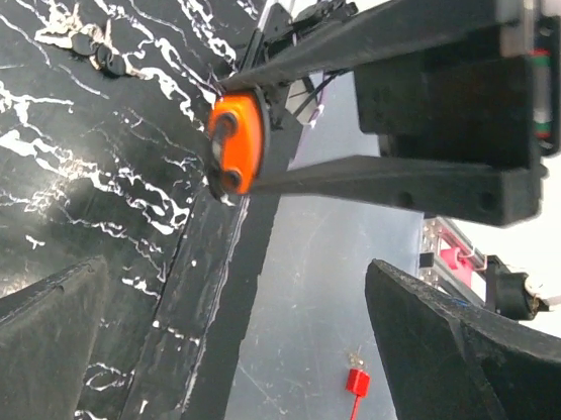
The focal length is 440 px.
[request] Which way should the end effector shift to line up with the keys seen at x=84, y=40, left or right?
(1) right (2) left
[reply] (2) left
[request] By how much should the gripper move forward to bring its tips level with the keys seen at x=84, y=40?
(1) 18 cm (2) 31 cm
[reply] (2) 31 cm
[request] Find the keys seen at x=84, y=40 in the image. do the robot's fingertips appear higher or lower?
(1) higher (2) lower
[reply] (2) lower
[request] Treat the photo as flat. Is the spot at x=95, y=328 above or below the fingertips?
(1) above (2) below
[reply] (2) below
